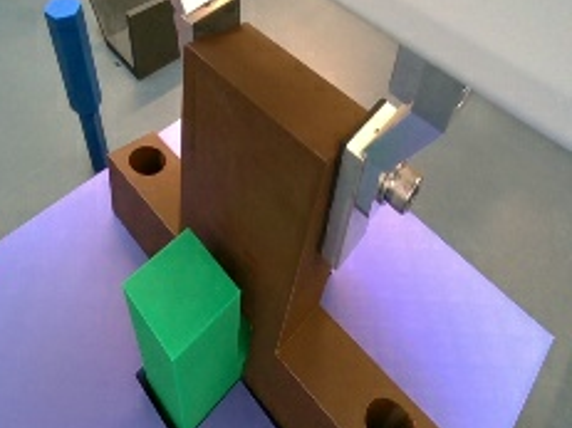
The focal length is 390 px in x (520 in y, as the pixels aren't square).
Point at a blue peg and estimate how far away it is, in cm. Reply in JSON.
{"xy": [73, 70], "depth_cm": 25.3}
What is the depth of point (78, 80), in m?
0.258
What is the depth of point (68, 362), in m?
0.179
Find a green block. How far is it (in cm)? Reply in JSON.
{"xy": [186, 320], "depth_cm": 13.0}
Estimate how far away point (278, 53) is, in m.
0.138
